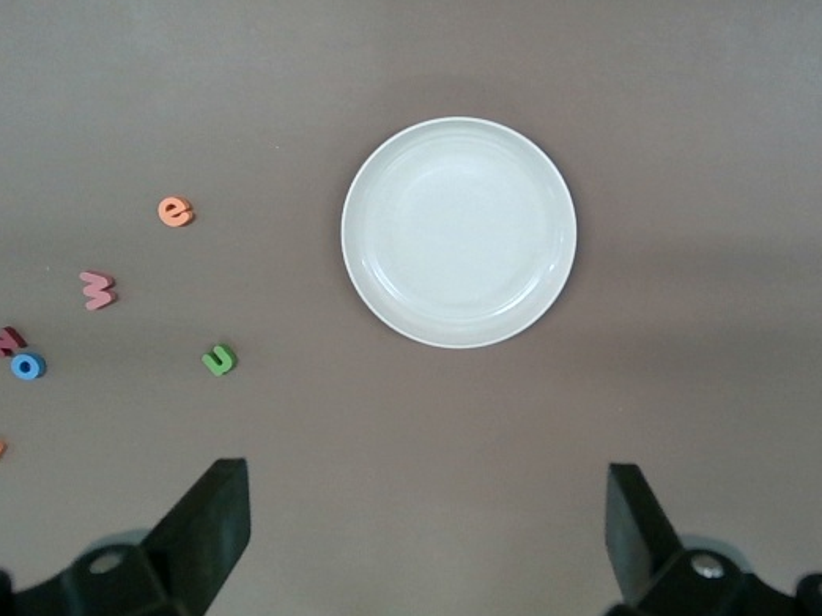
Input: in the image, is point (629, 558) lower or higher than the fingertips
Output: Point (629, 558) is lower in the image.
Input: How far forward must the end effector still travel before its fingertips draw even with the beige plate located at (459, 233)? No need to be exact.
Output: Still 0.38m.
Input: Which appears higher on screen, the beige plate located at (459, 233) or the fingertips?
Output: In the photo, the beige plate located at (459, 233) appears higher than the fingertips.
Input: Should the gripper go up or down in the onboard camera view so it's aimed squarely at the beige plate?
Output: Up, toward the beige plate.
